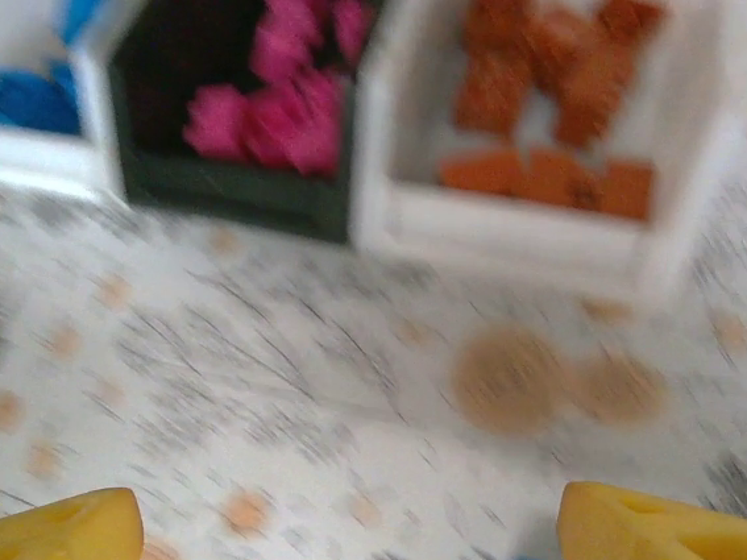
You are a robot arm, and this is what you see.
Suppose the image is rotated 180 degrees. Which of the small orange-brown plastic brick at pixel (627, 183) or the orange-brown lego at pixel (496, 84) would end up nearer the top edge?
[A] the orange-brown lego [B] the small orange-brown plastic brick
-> [B]
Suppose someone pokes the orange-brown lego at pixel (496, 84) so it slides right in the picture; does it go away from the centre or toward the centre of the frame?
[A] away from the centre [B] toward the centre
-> [A]
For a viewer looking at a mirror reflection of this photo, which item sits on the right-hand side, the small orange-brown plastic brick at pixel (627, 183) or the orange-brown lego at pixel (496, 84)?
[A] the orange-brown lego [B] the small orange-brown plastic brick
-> [A]
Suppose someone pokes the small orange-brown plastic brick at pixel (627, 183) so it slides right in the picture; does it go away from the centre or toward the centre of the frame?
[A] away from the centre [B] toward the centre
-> [A]
